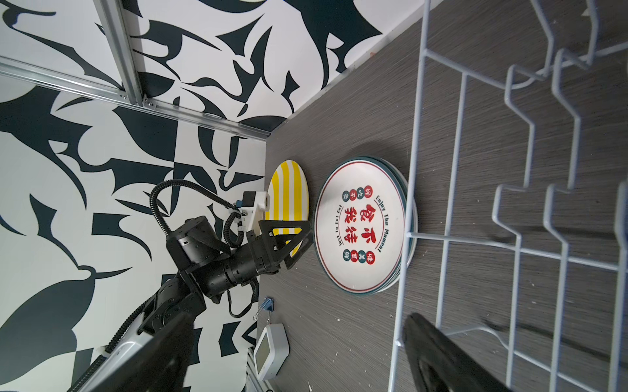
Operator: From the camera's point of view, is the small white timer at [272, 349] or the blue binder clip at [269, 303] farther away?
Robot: the blue binder clip
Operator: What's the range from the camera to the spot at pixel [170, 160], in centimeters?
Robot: about 70.3 centimeters
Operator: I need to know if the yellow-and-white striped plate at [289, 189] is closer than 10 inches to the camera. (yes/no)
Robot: no
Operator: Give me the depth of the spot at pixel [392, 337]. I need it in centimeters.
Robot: about 31.5 centimeters
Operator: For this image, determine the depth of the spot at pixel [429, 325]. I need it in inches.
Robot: about 3.0 inches
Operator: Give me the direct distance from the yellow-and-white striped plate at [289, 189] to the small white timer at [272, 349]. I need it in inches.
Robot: about 14.8 inches
